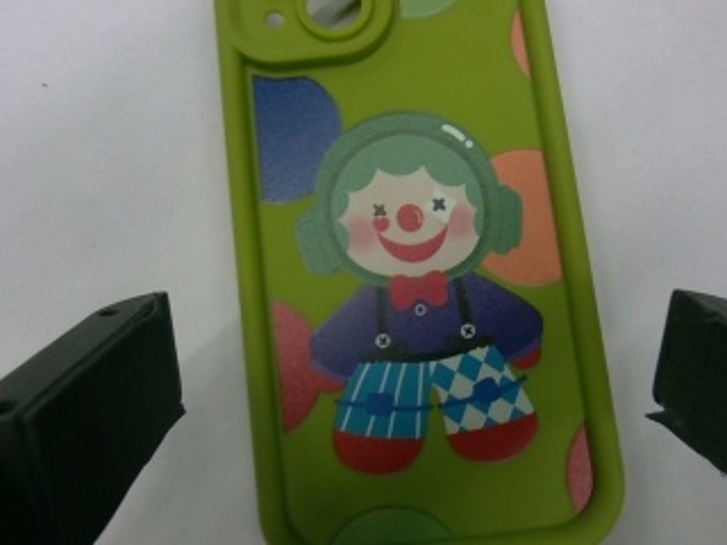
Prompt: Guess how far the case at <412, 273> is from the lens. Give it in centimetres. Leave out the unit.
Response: 11.0

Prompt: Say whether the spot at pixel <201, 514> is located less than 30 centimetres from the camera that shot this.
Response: yes

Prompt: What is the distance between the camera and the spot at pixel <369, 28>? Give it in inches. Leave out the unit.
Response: 4.5

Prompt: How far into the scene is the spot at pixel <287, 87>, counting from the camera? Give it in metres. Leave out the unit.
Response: 0.116

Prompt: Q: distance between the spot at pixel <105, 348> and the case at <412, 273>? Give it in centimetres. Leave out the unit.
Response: 6.3

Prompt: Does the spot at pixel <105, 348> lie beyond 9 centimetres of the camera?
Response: no

